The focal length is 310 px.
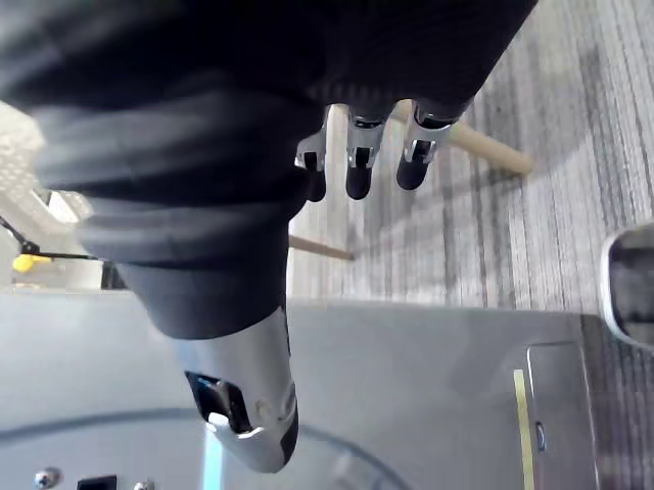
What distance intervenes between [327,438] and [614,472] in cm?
32.6

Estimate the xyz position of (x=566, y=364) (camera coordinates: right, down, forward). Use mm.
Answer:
(265, 117, 326)

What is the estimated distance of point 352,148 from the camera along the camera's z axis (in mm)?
154

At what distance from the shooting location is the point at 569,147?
1.205 ft

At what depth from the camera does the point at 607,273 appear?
0.322 m

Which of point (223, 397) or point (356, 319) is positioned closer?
point (223, 397)

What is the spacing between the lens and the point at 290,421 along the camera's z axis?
77 mm

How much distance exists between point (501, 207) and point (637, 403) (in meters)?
0.260

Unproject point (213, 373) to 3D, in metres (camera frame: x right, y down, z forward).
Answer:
(-0.021, 0.023, 0.061)

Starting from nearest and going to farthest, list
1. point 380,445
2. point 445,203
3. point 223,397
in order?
1. point 223,397
2. point 380,445
3. point 445,203

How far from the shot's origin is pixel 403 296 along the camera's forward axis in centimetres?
57.8

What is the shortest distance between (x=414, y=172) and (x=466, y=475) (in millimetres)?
225

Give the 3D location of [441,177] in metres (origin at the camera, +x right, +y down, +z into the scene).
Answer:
(0.212, -0.136, 0.529)

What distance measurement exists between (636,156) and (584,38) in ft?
0.556

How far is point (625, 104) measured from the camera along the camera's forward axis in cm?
32.3

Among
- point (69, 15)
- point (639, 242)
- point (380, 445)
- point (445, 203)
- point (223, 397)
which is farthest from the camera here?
point (445, 203)

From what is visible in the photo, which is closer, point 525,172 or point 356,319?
point 356,319

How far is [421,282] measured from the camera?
54.2 centimetres

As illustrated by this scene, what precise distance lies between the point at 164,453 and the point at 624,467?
0.412 m

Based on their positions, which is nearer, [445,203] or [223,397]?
[223,397]

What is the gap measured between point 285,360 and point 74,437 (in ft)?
0.399

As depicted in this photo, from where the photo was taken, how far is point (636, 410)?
0.286 metres

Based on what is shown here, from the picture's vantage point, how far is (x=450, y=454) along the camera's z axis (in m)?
0.223
